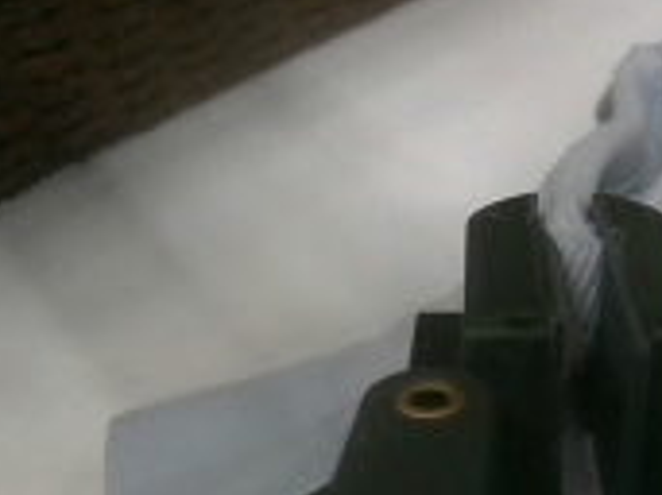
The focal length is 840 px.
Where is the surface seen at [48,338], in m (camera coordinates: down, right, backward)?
(0.028, -0.087, -0.285)

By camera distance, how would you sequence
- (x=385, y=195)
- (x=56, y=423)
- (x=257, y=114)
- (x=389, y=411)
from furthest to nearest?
(x=257, y=114)
(x=385, y=195)
(x=56, y=423)
(x=389, y=411)

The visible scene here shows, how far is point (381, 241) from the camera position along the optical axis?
0.29 m

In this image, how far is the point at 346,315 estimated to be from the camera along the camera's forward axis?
0.904ft

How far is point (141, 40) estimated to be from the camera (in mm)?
313

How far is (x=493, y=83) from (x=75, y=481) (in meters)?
0.21

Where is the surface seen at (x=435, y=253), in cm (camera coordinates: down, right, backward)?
(0.2, 3.7, -28.7)

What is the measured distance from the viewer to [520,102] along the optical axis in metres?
0.33

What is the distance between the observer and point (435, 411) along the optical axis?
0.07 metres

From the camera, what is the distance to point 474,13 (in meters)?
0.37

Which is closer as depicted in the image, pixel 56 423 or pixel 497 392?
pixel 497 392

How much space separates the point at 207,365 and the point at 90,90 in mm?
111

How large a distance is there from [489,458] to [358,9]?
321 millimetres

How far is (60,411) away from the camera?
0.877ft

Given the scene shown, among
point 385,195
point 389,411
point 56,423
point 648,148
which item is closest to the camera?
point 389,411

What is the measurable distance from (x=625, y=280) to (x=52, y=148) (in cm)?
27.0

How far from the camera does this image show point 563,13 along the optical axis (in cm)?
36.5

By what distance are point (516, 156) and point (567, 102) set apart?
3.8 cm

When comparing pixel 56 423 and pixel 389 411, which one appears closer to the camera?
pixel 389 411

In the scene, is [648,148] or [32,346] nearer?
[648,148]

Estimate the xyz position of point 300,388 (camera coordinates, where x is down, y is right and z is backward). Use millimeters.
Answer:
(39, -7, -238)

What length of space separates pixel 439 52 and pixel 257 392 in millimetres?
179

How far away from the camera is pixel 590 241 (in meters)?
0.10
